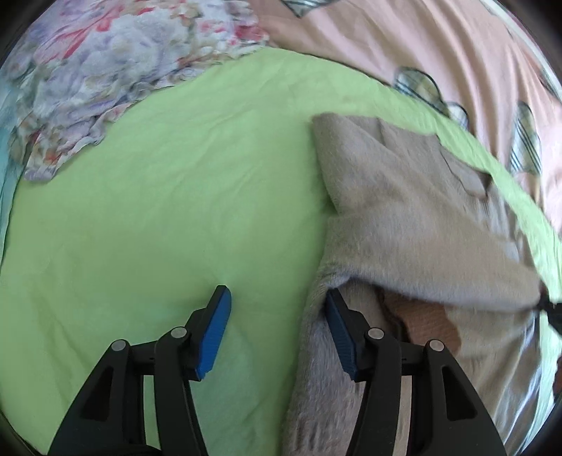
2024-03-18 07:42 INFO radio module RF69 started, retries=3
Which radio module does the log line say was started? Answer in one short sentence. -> The log line says module RF69 was started.
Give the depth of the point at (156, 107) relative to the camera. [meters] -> 0.189
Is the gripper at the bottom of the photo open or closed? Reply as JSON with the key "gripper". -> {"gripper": "open"}
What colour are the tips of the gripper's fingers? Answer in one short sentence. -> The fingertips are blue.
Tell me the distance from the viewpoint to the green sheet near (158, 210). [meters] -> 0.132
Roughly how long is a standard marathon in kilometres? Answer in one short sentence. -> A standard marathon is about 42.2 kilometres long.
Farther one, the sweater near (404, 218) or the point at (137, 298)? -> sweater near (404, 218)
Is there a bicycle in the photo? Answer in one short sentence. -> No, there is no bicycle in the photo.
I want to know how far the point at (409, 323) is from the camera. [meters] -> 0.107
